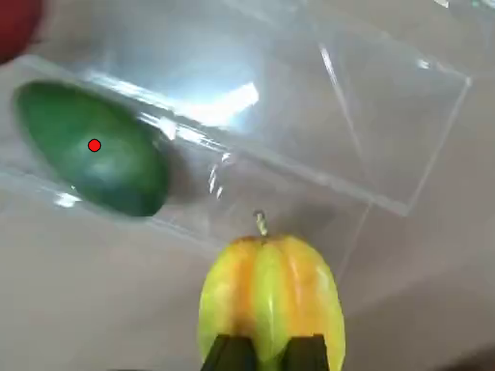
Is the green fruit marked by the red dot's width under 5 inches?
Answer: yes
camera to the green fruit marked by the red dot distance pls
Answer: Roughly 7.6 inches from the viewpoint.
